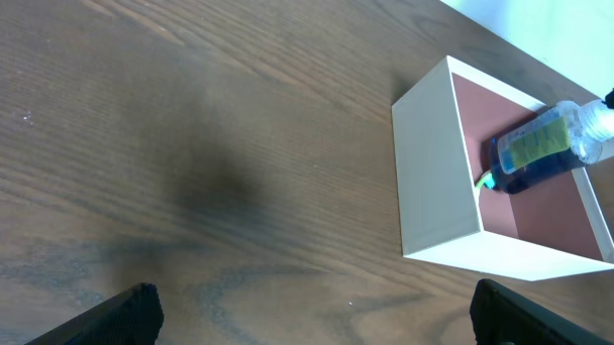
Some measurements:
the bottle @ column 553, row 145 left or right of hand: Right
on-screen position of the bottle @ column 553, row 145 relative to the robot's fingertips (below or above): Above
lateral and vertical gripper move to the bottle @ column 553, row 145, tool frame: 27 centimeters right, 5 centimeters down
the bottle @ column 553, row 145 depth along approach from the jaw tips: 26 centimeters
